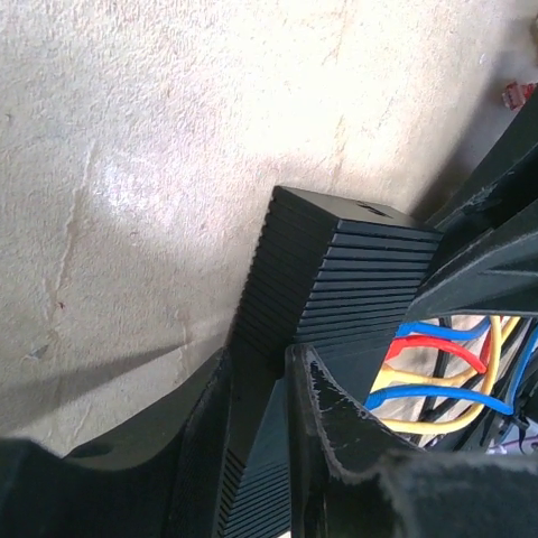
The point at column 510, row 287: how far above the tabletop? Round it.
It's 5 centimetres up.
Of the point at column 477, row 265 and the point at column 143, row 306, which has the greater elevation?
It's the point at column 477, row 265.
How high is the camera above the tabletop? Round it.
It's 11 centimetres up.
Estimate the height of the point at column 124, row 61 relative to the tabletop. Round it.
It's 0 centimetres up.
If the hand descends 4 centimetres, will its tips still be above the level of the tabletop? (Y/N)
N
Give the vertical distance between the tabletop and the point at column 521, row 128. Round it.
Its height is 3 centimetres.
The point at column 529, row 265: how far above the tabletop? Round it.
Its height is 5 centimetres.
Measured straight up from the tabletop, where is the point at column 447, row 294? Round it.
Its height is 3 centimetres.
